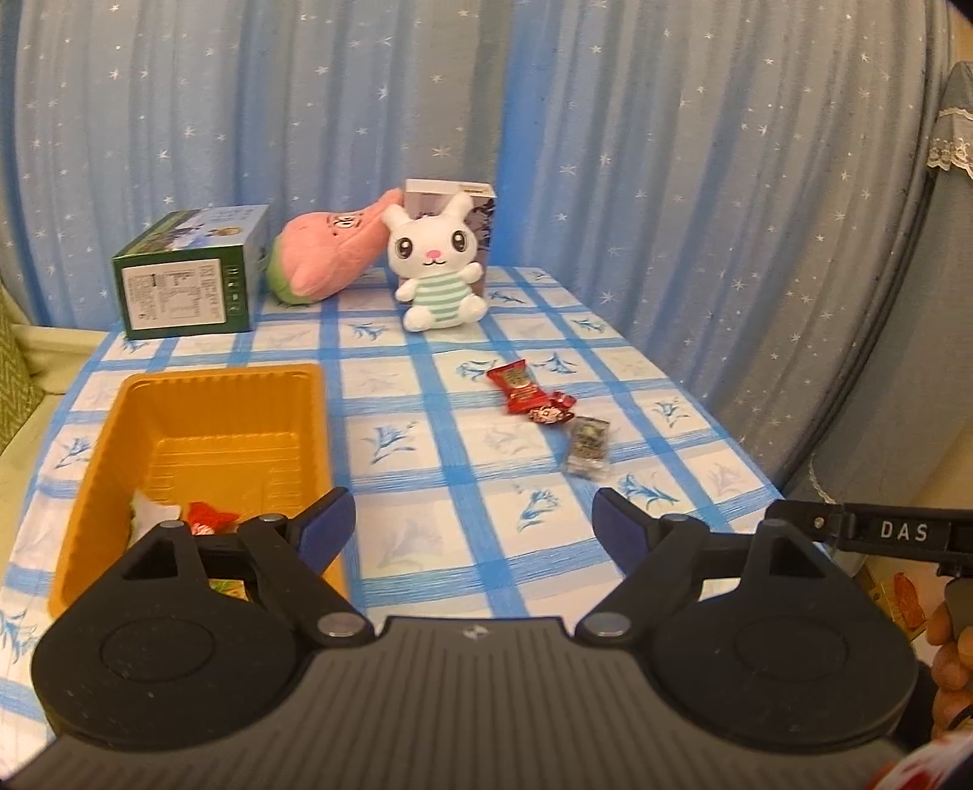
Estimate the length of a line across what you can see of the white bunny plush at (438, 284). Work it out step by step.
Actual size ≈ 15.8 cm
Opposite edges: (428, 216), (445, 327)
Apparent size = √((445 - 428)² + (327 - 216)²) = 112 px
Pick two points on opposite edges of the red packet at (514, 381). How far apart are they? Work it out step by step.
Actual size ≈ 6.2 cm
Opposite edges: (505, 365), (531, 409)
Apparent size = √((531 - 505)² + (409 - 365)²) = 51 px
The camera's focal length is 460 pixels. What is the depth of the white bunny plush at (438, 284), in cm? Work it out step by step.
Distance from the camera = focal length · actual size / apparent size = 460 · 15.8 / 112 = 64.9 cm
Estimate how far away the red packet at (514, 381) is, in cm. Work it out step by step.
Distance from the camera = focal length · actual size / apparent size = 460 · 6.2 / 51 = 55.9 cm
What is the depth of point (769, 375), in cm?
114.1
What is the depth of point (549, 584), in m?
0.337
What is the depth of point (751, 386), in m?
1.185
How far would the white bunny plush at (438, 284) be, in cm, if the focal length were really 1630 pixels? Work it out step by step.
Distance from the camera = focal length · actual size / apparent size = 1630 · 15.8 / 112 = 229.9 cm
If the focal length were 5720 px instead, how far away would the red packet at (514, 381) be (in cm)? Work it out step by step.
Distance from the camera = focal length · actual size / apparent size = 5720 · 6.2 / 51 = 695.4 cm
